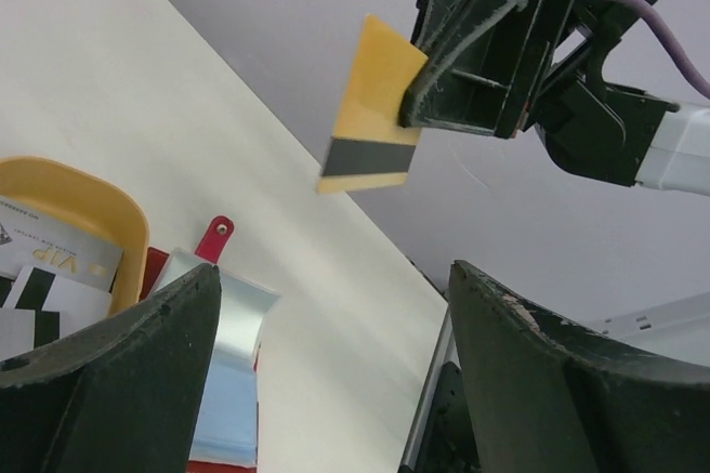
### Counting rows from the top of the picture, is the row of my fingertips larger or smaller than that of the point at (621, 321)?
The row number is smaller for the fingertips.

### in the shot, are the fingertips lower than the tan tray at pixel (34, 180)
Yes.

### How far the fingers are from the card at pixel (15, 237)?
It measures 24 cm.

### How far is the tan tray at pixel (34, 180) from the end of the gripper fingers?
Close to 26 cm.

